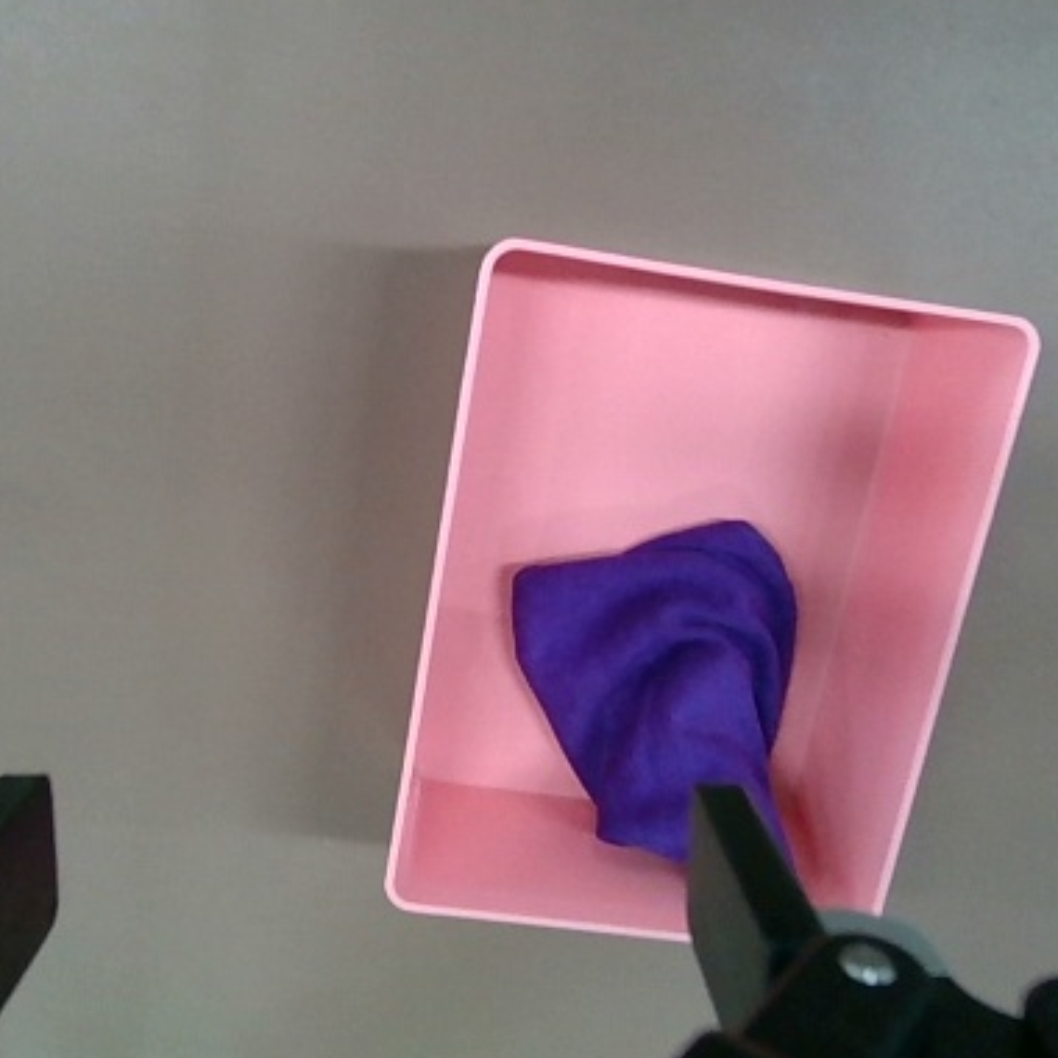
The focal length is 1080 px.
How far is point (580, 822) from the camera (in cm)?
59.4
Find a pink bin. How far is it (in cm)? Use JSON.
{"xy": [672, 341], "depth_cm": 55.3}
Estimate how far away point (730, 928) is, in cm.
12.6
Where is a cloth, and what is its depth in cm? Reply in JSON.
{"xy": [658, 675], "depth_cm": 56.8}
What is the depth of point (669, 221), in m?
0.541
